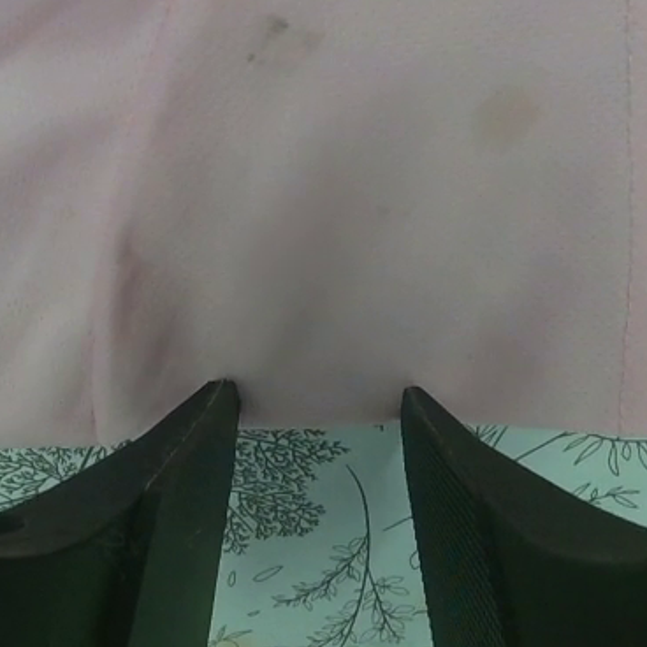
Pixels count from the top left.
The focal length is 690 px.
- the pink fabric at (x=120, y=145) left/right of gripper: Left.
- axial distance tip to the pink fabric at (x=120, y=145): 20 mm.
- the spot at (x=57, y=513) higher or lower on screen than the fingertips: Lower.
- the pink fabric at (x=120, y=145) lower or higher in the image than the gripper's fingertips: Higher.
